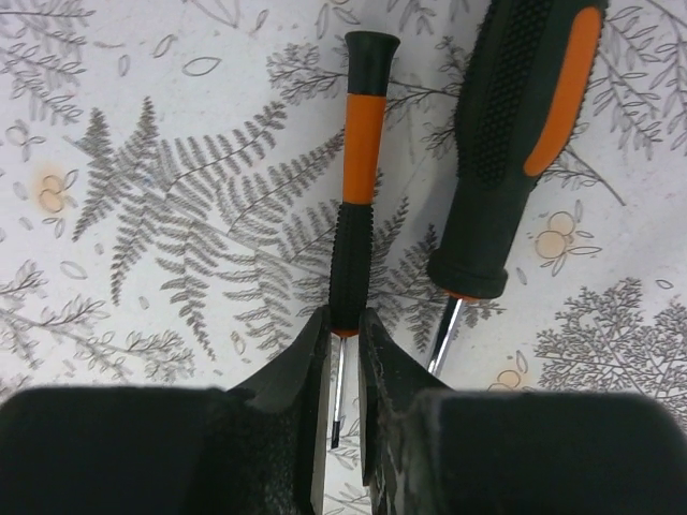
Find the depth of the spot at pixel (662, 251). 13.7 centimetres
Looking at this photo, what's the depth of the spot at pixel (264, 124)? 13.7 centimetres
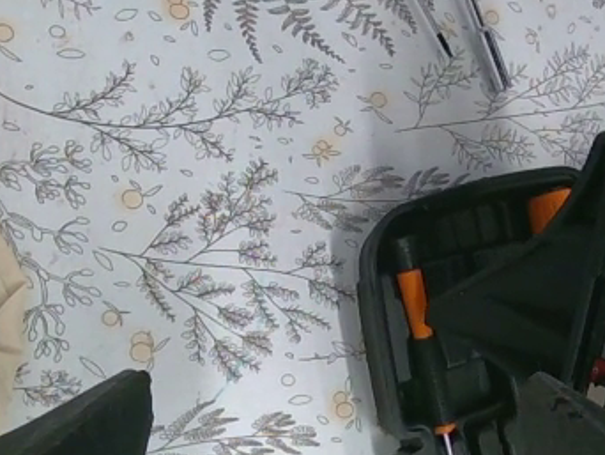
Find the depth of the spot at pixel (271, 200). 33.7 centimetres
Looking at this photo, what's the depth of the spot at pixel (363, 245)? 34.6 centimetres
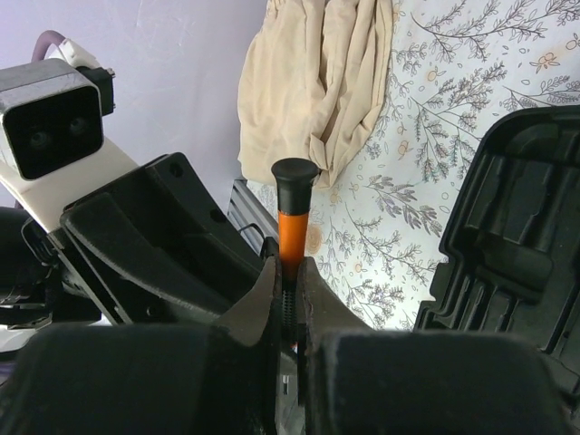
Find the depth of the spot at pixel (327, 313). 8.6 centimetres
Looking at this photo, what's the depth of the spot at pixel (130, 379)? 3.1 centimetres
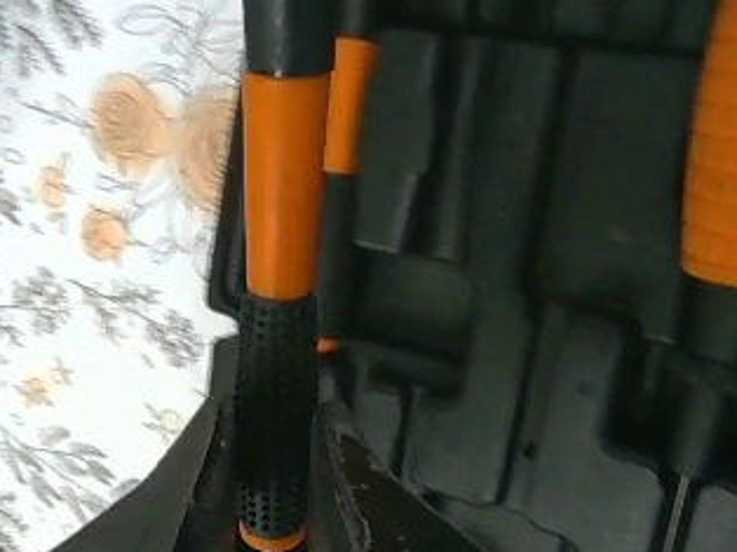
Find the depth of the spot at pixel (479, 266). 21.4 centimetres
Looking at this photo, what's the depth of the spot at pixel (261, 358)? 13.5 centimetres
